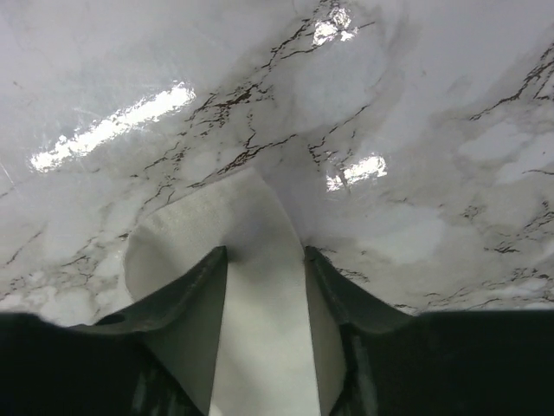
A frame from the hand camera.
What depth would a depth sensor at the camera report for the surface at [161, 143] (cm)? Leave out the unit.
13.0
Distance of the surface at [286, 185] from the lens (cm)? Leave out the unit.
13.9
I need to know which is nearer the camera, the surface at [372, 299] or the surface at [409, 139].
surface at [372, 299]
